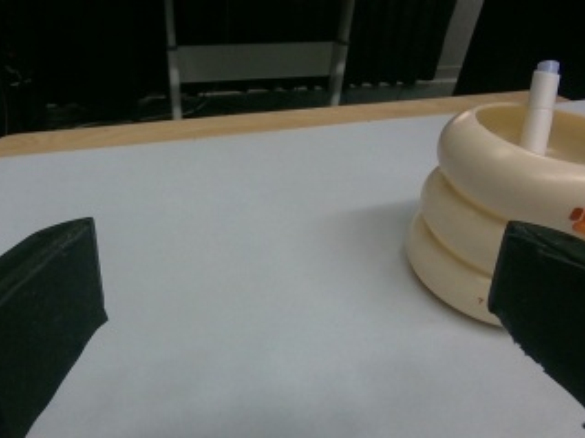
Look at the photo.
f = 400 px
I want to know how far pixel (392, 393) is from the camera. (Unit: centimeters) 19.0 cm
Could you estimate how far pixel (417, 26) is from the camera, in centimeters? 242.3 cm
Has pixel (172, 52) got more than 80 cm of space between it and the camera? Yes
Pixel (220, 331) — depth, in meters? 0.207 m
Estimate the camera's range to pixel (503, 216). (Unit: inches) 7.7 in
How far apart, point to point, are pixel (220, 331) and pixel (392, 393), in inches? 3.5 in
